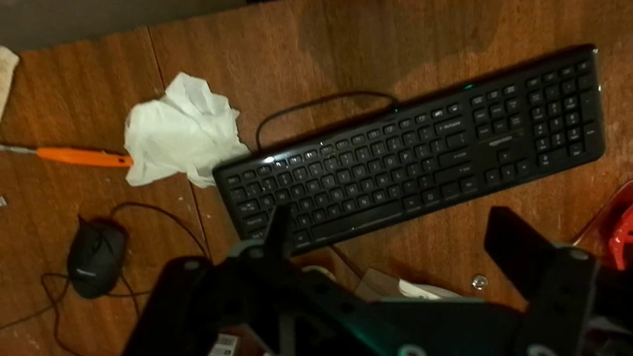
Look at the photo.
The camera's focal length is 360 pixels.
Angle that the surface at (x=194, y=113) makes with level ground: 11 degrees
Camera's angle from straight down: 13 degrees
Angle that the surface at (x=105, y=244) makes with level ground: 14 degrees
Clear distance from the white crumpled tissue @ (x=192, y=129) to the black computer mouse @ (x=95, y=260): 5 cm
